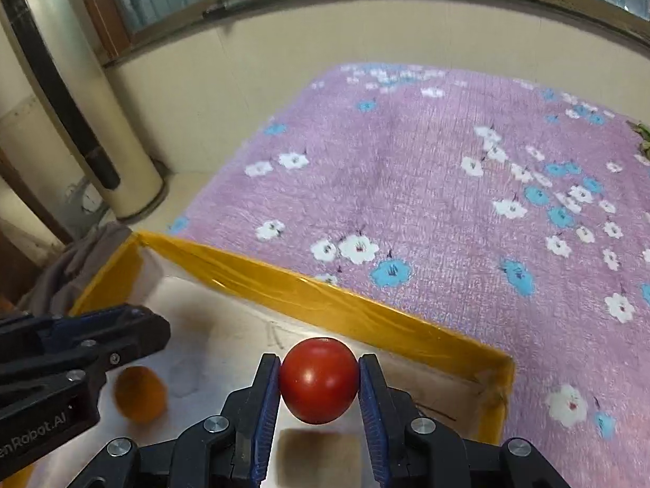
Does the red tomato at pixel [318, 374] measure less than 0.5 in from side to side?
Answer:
no
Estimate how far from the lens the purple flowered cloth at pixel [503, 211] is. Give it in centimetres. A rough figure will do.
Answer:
roughly 21 cm
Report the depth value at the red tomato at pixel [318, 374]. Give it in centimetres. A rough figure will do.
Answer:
roughly 10 cm
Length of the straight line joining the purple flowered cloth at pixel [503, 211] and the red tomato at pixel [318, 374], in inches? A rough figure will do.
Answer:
roughly 7 in
